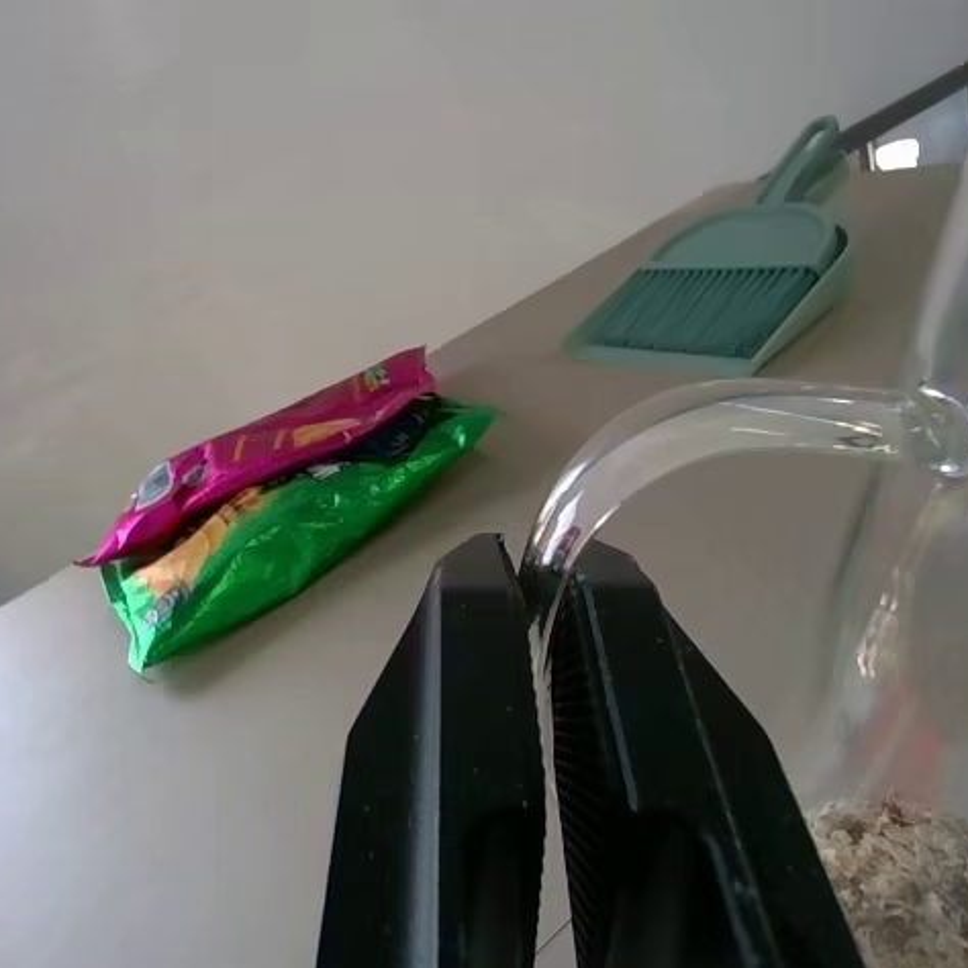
the green snack packet at (293, 525) span: 0.19 meters
the green snack packet at (293, 525) ↔ the pink snack packet at (307, 429) distance: 0.08 meters
